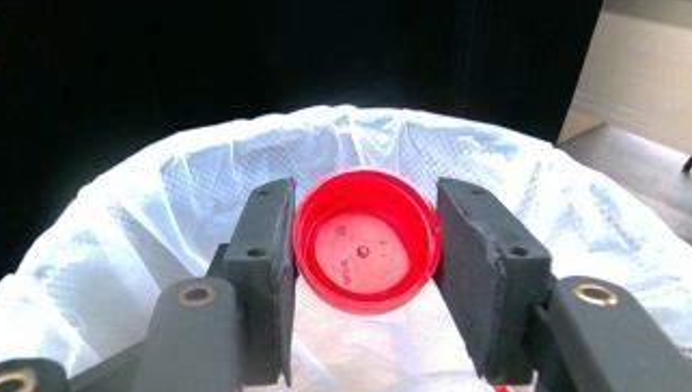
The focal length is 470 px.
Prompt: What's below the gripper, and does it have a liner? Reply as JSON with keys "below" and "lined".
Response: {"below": "bin", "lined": true}

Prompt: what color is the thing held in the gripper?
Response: It's red.

Prompt: How far off is the spot at <615, 67> from whoever took this picture in centimetres?
Response: 154.2

Prompt: Which is closer to where the photo was taken from, the red cap at <365, 242> or the spot at <227, 61>?
Response: red cap at <365, 242>

Prompt: Is the spot at <119, 149> further away from the camera than the lined bin at <139, 212>? (yes/no)
Response: yes

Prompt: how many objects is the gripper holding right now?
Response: just one

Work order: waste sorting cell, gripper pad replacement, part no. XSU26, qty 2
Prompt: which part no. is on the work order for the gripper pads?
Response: XSU26

Prompt: Depth check: is the spot at <177, 218> in front of the spot at <425, 212> from the camera's point of view? (yes/no)
Response: no

